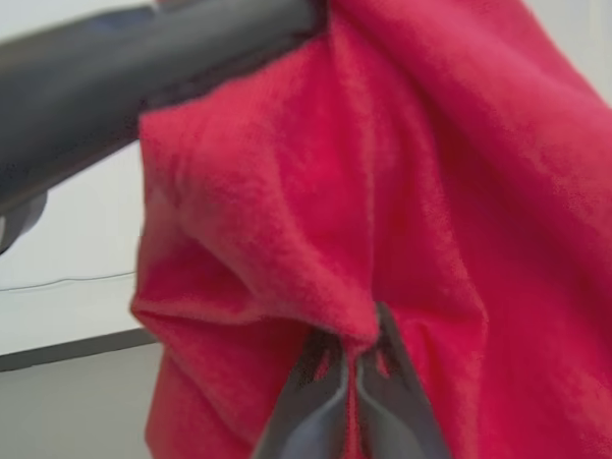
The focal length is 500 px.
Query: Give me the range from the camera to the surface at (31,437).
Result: approx. 91.4 centimetres
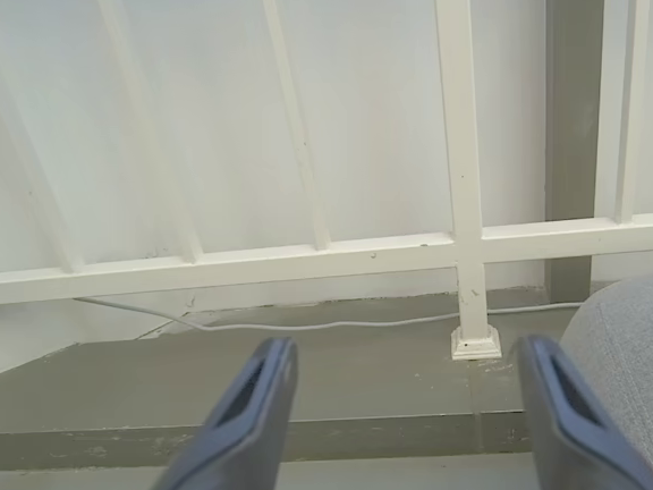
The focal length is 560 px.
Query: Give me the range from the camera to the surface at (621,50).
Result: approx. 77.5 centimetres
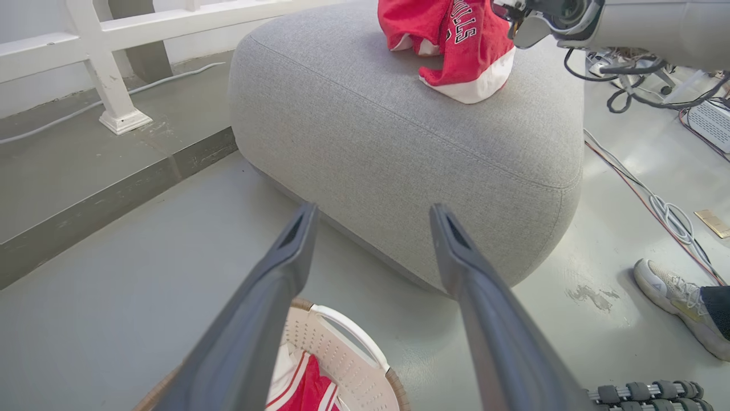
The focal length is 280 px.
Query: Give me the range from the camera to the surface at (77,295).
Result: approx. 39.8 centimetres
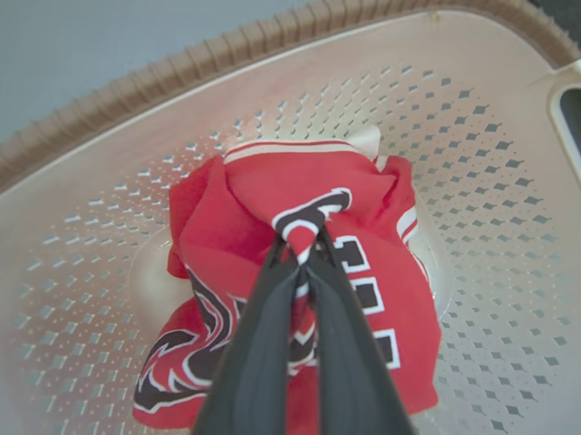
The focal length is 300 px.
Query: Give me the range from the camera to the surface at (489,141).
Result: approx. 16.3 centimetres
